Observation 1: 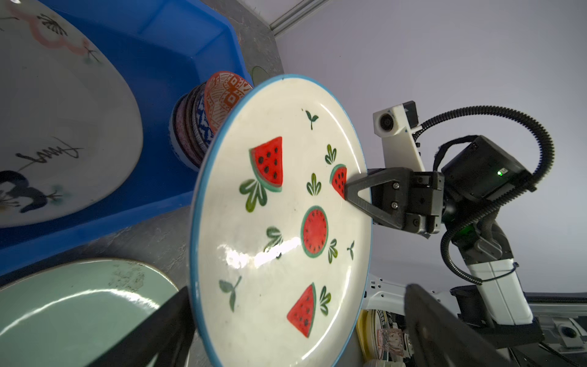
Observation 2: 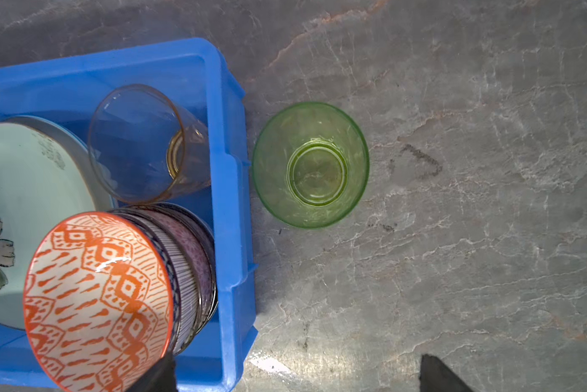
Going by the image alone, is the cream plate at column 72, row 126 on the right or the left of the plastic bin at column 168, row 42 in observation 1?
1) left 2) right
1
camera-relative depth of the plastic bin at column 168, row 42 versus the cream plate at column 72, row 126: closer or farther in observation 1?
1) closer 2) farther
2
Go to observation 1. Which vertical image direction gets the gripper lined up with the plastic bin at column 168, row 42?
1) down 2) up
2
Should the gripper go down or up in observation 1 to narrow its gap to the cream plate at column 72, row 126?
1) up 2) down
1
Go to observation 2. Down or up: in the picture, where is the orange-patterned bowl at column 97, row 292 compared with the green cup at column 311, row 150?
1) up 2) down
2
